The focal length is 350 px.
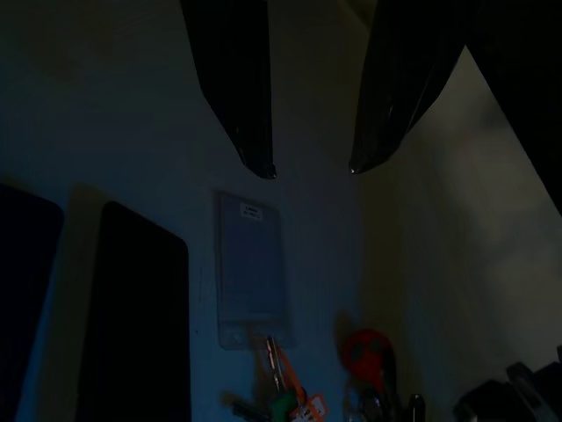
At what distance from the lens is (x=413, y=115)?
3.15 inches

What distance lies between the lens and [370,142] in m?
0.092

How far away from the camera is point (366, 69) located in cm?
8.7

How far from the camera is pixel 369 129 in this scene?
9.1cm

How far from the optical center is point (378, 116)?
8.4 cm
